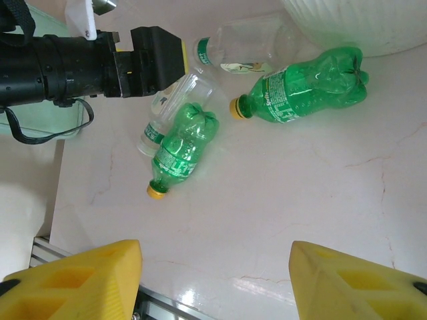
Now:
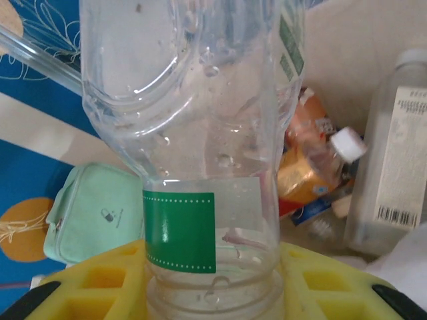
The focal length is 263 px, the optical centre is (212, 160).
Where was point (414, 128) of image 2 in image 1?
out of view
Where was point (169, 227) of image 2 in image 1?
moved
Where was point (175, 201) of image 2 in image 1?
moved
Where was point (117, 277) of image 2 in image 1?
on the gripper
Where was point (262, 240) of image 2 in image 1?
moved
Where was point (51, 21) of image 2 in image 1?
out of view
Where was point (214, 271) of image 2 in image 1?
moved
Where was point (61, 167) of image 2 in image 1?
out of view
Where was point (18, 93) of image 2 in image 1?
out of view
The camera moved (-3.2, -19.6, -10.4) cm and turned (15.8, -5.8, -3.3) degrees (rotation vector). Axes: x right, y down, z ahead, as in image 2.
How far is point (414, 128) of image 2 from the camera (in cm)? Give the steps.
Same point in image 1: out of view, so can't triangulate
Depth ≈ 22.5 cm
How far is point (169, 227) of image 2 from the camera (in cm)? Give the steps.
Same point in image 1: it moved, so can't triangulate
Depth ≈ 6.8 cm
